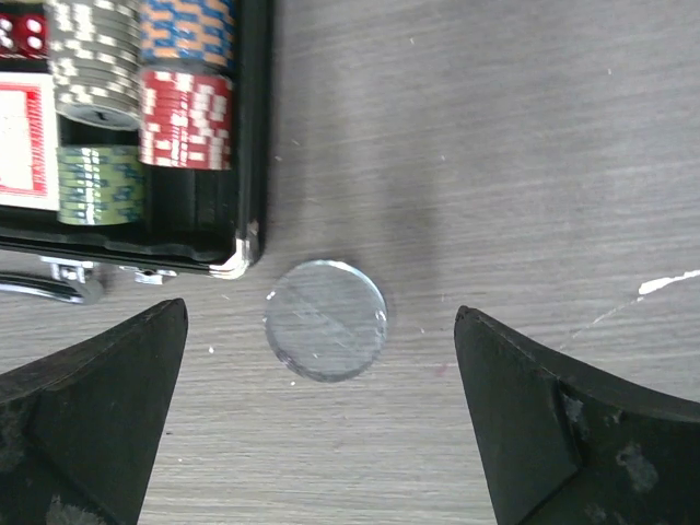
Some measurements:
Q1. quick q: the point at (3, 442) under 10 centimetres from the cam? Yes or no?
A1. Yes

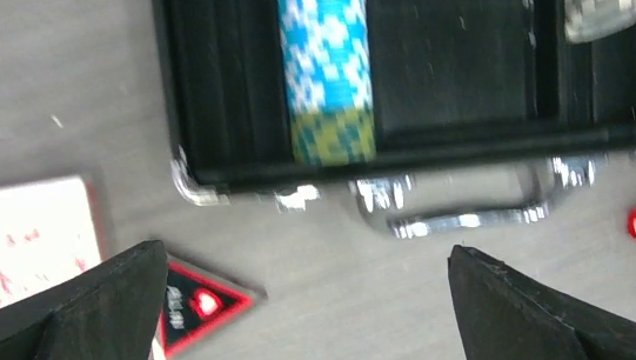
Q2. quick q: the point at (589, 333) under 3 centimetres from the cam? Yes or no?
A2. No

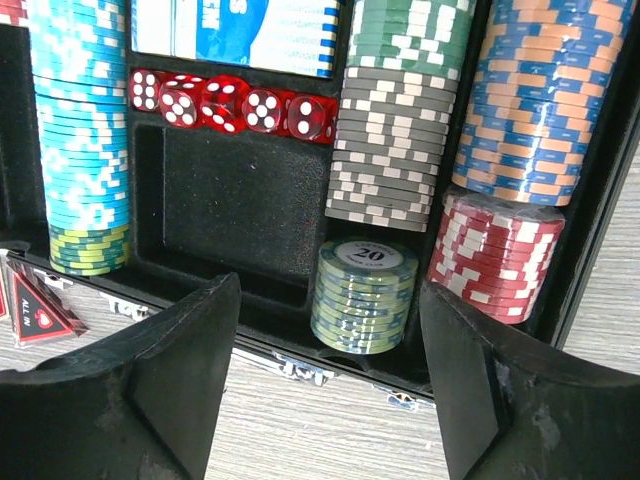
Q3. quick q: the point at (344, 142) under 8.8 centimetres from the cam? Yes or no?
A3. No

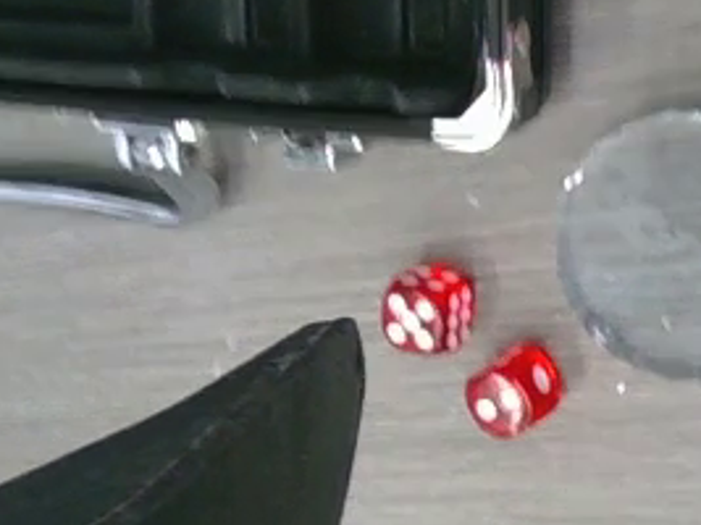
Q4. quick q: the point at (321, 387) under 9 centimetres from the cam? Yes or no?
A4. No

